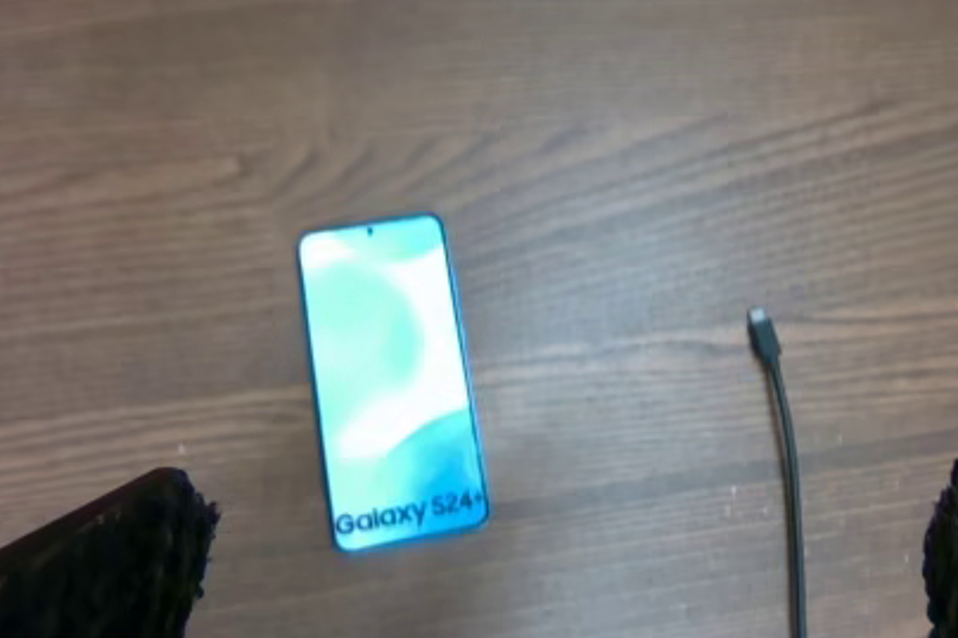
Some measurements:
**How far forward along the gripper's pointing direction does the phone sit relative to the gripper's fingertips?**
The phone lies ahead of the gripper tips, along the gripper axis, by 22.4 cm.

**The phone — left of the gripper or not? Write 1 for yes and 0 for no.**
1

